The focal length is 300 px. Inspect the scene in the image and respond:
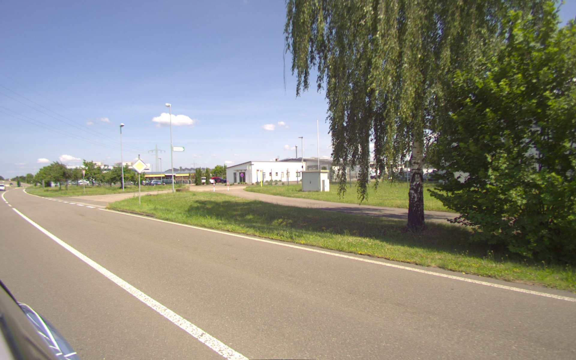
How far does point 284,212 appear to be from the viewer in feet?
41.4

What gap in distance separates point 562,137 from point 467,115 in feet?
5.06

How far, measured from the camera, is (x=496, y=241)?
6.48 m

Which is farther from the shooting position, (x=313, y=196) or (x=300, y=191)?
(x=300, y=191)

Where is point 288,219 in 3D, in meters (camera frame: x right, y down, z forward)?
(0.19, 1.54, 11.71)

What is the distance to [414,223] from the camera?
326 inches

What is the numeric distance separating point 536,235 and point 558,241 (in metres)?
0.99

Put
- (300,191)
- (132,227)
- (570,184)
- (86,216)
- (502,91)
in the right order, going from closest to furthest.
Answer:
(570,184), (502,91), (132,227), (86,216), (300,191)

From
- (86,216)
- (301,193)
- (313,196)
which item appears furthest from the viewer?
(301,193)

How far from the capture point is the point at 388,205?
46.3 ft

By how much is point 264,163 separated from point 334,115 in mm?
58412

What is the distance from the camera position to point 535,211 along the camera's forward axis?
19.0 feet

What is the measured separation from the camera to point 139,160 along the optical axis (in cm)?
1729

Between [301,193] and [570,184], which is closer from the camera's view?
[570,184]

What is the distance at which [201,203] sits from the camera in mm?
17345

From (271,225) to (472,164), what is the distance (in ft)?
22.2

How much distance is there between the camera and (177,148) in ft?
91.2

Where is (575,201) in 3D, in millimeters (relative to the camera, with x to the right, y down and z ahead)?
(4938, 374, 5058)

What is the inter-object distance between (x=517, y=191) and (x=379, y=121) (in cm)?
534

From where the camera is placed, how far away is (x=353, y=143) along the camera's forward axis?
9.53m

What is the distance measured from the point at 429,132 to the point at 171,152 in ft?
76.9

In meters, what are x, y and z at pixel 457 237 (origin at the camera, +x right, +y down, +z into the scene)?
(4.39, 1.44, 7.54)

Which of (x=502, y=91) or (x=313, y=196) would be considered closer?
(x=502, y=91)
